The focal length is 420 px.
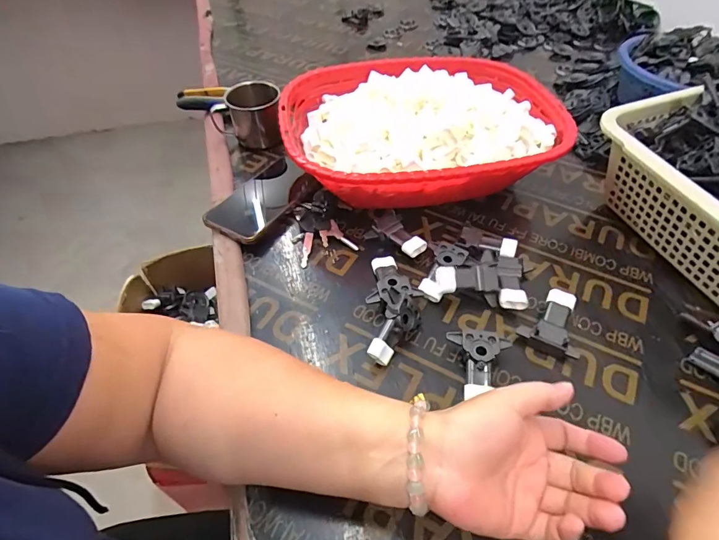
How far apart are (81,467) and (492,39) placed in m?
0.94

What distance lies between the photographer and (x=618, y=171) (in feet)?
1.61

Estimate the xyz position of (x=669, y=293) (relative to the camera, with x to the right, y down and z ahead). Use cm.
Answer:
(33.9, 2.6, 46.1)

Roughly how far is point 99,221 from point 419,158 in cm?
148.8

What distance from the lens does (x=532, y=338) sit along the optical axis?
405 millimetres

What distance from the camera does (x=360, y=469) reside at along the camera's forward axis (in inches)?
10.75

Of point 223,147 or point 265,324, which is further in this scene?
point 223,147

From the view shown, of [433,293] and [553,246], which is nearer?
[433,293]

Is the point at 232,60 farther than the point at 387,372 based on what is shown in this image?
Yes

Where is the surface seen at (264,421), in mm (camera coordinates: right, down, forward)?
(-66, 105, 292)

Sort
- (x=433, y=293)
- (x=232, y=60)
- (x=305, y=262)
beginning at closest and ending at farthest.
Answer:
(x=433, y=293), (x=305, y=262), (x=232, y=60)

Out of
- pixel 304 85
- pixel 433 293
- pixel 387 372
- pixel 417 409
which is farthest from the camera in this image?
pixel 304 85

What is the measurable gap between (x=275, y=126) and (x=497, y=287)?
1.303 feet

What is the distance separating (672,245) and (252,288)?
1.505ft

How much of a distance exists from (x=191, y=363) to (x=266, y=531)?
13.8 centimetres

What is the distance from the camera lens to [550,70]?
79.1cm

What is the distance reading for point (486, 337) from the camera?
1.275 feet

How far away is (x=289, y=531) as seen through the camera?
31.1 centimetres

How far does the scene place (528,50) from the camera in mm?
854

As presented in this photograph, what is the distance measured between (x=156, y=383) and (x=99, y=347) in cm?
4.9

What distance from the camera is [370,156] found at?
491 millimetres

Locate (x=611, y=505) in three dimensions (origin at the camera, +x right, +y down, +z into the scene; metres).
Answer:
(0.155, 0.144, 0.258)

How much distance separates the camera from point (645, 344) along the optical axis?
1.365 ft
